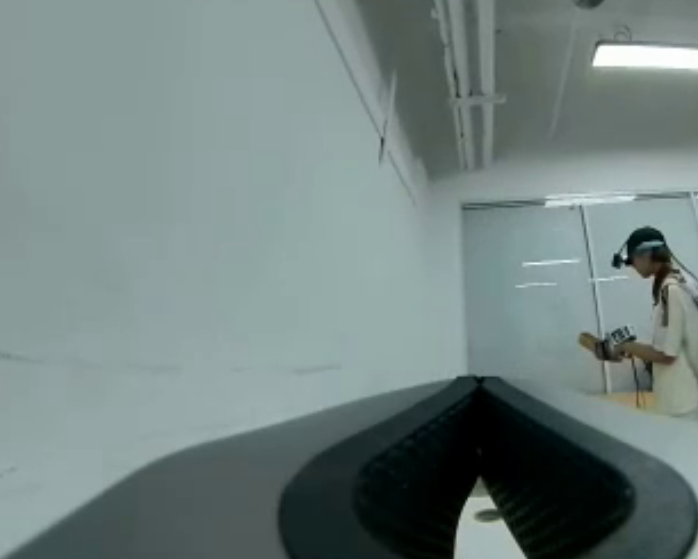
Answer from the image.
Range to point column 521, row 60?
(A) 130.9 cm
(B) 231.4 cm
B
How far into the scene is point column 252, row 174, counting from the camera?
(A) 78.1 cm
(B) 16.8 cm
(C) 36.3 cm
A
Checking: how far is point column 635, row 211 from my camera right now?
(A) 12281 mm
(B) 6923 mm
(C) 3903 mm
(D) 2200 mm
D
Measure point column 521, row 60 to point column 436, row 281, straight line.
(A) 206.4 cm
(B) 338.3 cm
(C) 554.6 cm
A
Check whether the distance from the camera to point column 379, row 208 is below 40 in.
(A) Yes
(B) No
B
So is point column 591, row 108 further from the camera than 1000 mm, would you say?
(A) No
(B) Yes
B
